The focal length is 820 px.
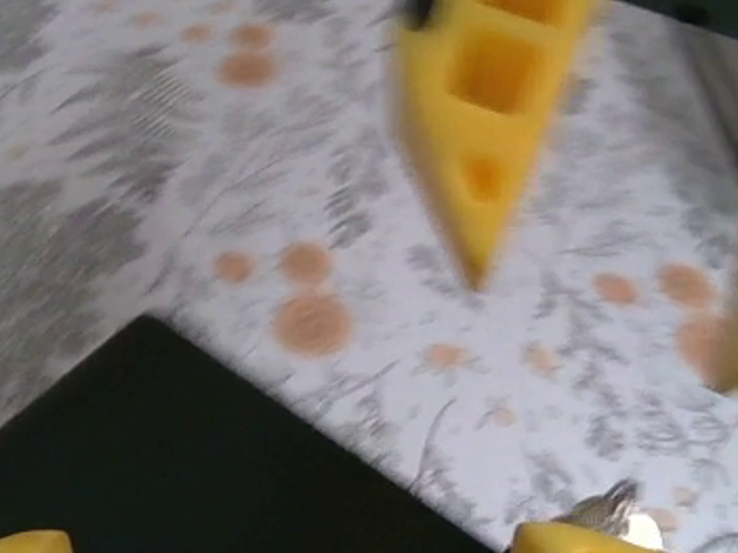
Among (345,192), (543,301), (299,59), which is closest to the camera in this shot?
(543,301)

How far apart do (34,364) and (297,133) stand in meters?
0.218

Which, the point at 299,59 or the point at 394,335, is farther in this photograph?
the point at 299,59

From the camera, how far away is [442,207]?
12.0 cm

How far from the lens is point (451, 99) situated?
0.380 ft

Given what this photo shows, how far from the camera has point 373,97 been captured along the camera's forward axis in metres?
0.539

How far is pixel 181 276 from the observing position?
426 millimetres

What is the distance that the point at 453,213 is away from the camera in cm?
11.8

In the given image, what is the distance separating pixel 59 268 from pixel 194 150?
0.381ft

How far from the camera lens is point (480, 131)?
0.378 ft

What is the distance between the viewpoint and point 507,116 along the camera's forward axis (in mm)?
115

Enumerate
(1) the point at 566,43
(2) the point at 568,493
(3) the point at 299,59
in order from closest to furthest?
(1) the point at 566,43 → (2) the point at 568,493 → (3) the point at 299,59

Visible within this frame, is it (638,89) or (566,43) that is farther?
(638,89)

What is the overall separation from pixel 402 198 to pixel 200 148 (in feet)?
0.416

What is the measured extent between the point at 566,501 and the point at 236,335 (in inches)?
6.68

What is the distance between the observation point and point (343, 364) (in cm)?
40.0

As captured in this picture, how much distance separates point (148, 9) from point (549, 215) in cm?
32.9

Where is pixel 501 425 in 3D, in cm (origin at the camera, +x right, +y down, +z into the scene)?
(6.0, 6.9, 38.7)

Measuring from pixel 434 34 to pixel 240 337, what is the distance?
12.00 inches

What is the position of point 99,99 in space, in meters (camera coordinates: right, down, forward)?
(-0.175, -0.115, 0.515)

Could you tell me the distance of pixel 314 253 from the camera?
1.461 feet

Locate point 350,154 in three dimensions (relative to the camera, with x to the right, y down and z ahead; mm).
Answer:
(-12, -74, 500)
